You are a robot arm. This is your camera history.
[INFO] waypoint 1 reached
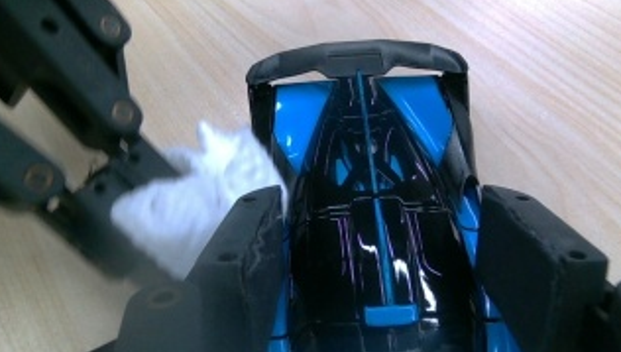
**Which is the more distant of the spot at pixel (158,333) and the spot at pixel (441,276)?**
the spot at pixel (441,276)

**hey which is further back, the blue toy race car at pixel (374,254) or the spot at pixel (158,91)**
the spot at pixel (158,91)

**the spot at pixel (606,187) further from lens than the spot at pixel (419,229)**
yep

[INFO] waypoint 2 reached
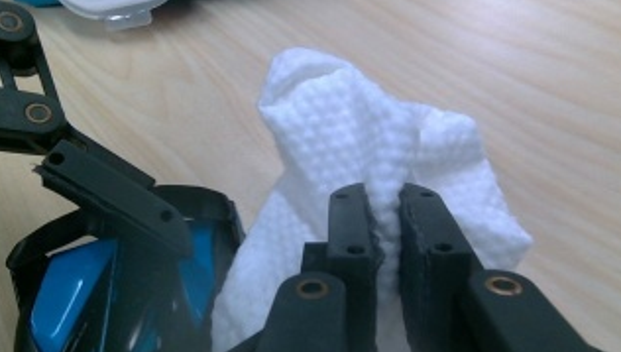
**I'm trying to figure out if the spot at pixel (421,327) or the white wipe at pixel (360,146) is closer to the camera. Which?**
the spot at pixel (421,327)

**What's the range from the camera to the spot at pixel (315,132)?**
approx. 9.9 cm

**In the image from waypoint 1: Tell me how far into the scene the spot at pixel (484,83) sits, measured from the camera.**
approx. 17.0 cm

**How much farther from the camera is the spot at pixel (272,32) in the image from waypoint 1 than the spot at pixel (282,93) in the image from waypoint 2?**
9.2 cm

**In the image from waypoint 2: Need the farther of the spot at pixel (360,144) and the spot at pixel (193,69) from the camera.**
the spot at pixel (193,69)

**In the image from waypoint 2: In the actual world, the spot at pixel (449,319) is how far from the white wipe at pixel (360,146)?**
approx. 4.1 cm

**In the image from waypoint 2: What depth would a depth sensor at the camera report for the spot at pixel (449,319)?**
approx. 6.8 cm

